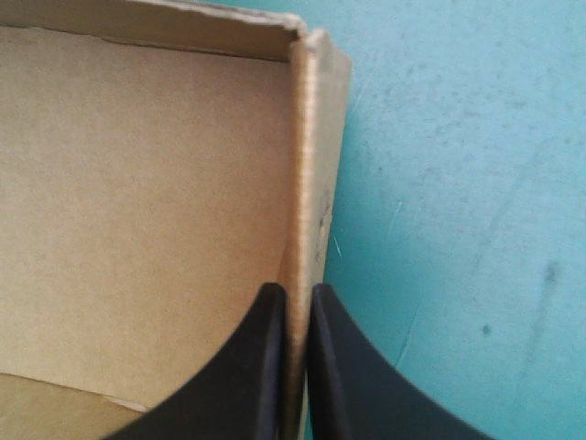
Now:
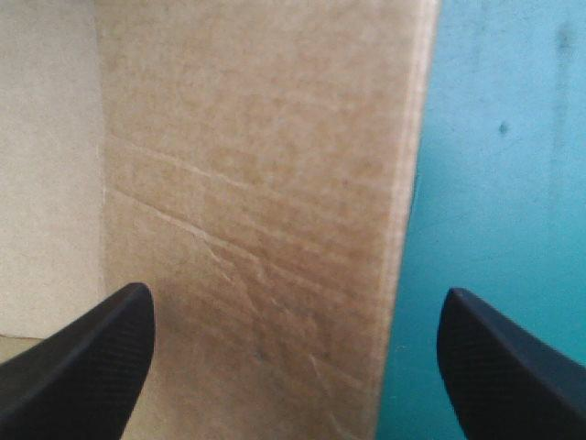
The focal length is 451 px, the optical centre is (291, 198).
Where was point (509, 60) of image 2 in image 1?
[503, 274]
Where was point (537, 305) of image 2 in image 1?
out of view
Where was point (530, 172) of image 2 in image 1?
[501, 375]
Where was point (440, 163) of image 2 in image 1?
[427, 341]
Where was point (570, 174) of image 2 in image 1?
[535, 388]
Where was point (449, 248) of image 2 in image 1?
hidden
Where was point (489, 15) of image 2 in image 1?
[495, 234]
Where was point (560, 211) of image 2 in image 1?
[520, 418]
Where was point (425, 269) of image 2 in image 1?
hidden
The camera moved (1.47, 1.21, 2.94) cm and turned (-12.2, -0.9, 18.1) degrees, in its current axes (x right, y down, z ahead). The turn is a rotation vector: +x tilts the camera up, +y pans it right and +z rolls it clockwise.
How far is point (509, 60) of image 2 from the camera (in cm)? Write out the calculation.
In image 1: (503, 274)
Lens distortion: small
With the camera's turn undone = (503, 274) rotated by (12.2, 0.9, -18.1) degrees = (510, 108)
Shift in y = 108 − 60 = 48 px
Pixels from centre = 108 − 198 = -90 px
Depth = (focal length × move down − pixels from centre × move ahead) ÷ shift = (451 × 1.21 − (-90) × 2.94) ÷ 48 = (545.71 − (-264.6)) ÷ 48 = 810.31 ÷ 48 = 16.9 cm
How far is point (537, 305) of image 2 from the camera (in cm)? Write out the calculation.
In image 1: out of view, so can't triangulate
Depth ≈ 19.7 cm
